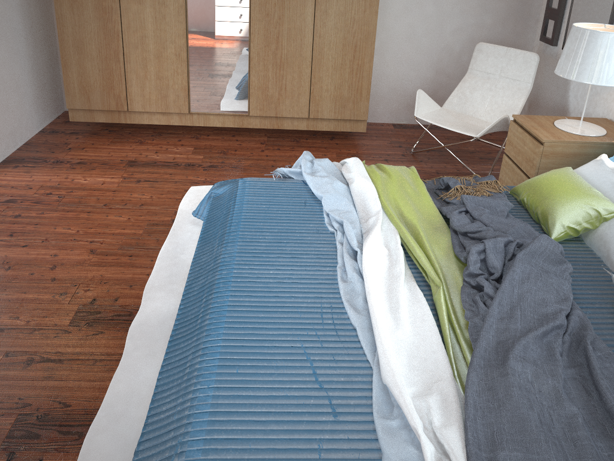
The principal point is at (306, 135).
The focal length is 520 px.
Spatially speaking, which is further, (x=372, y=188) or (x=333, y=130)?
(x=333, y=130)

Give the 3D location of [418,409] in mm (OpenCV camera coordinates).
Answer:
(291, 711, 1361)

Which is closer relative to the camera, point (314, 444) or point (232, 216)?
point (314, 444)

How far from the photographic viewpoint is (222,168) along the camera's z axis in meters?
3.50

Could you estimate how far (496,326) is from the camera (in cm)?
157

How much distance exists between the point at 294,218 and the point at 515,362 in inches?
45.6

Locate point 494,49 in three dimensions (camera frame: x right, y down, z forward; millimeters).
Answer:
(1395, -637, 3884)

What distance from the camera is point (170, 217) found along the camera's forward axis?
289 cm

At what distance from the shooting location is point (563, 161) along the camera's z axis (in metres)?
2.91

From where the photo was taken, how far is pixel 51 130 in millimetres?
3983

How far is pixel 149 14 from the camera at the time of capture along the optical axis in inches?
140

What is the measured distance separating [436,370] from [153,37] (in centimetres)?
290

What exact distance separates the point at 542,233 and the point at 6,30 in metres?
3.41

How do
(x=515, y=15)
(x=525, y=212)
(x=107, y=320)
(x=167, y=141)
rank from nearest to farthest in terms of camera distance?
(x=107, y=320), (x=525, y=212), (x=167, y=141), (x=515, y=15)

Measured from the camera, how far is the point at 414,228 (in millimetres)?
2181

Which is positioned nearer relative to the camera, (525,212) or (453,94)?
(525,212)

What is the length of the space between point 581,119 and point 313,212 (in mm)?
1760

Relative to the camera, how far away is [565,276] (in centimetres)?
182

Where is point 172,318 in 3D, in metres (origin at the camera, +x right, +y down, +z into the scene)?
(-0.54, 0.74, 2.11)

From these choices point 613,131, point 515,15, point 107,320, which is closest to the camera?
point 107,320

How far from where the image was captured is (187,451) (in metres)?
1.29

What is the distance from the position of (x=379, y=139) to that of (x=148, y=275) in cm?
228

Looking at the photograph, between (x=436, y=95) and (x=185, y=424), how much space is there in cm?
358
